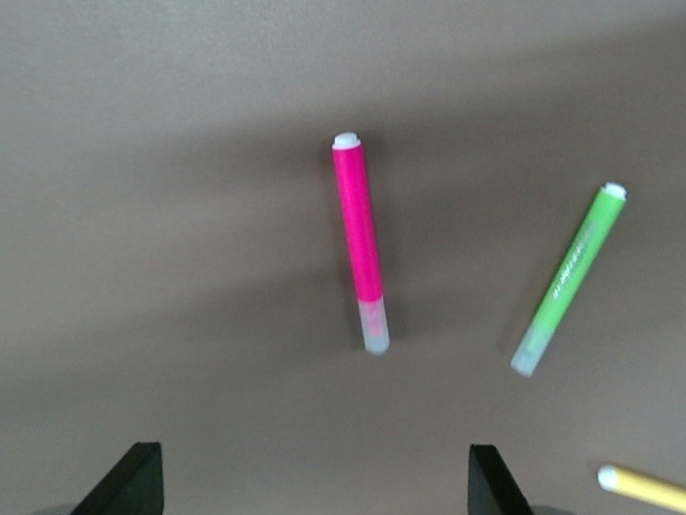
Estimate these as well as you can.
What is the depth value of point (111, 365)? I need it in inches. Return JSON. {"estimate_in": 12.4}
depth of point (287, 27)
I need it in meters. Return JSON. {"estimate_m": 0.255}
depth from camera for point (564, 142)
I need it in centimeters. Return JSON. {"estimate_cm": 30.1}
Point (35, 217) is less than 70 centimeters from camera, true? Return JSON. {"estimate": true}
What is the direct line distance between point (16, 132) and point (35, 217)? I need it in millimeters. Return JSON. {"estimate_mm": 45}
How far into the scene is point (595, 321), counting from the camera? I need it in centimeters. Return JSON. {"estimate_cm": 35.6}
